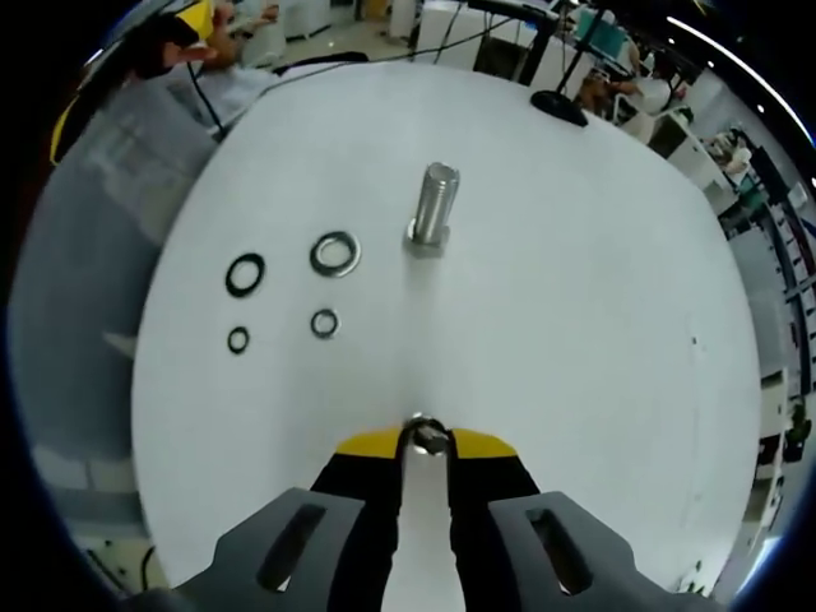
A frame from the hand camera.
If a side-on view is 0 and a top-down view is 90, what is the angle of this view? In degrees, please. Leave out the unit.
69
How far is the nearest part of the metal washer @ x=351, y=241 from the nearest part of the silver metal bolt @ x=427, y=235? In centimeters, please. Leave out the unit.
3.1
